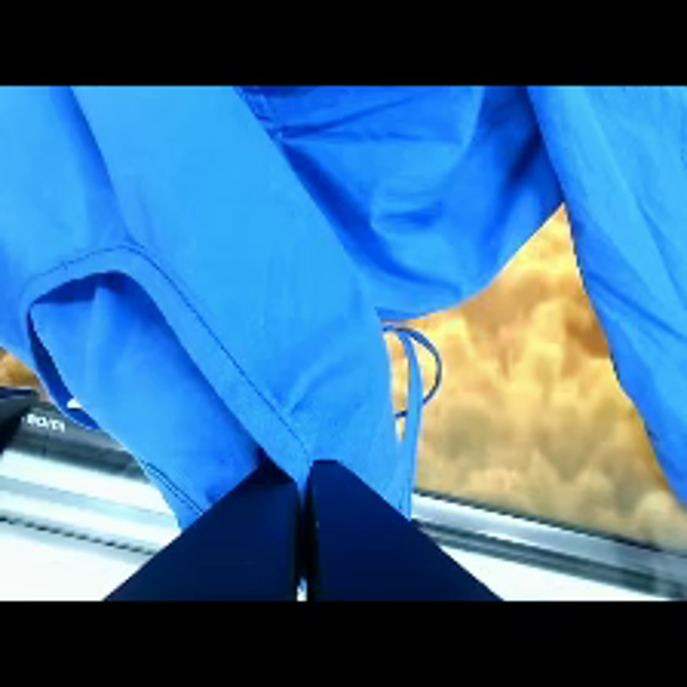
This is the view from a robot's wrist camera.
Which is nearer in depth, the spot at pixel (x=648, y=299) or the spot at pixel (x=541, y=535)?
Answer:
the spot at pixel (x=648, y=299)
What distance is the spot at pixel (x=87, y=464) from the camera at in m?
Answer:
0.376 meters
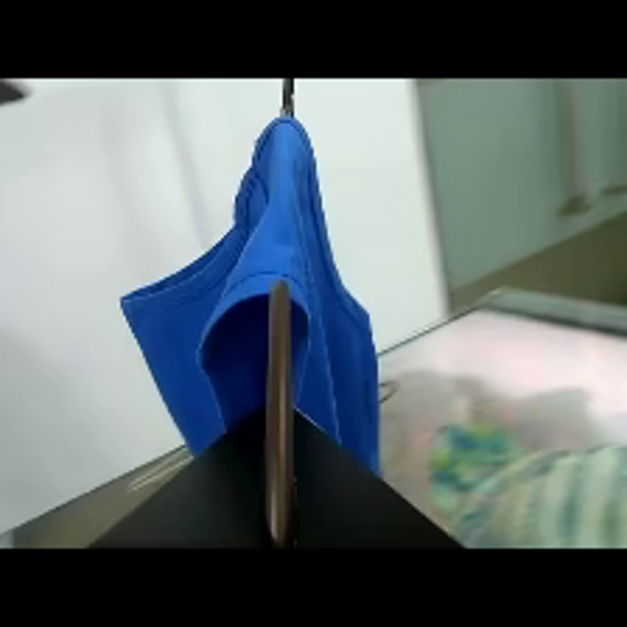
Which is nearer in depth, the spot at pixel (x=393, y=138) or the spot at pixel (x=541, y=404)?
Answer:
the spot at pixel (x=541, y=404)
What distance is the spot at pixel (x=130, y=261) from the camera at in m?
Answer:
0.982 meters
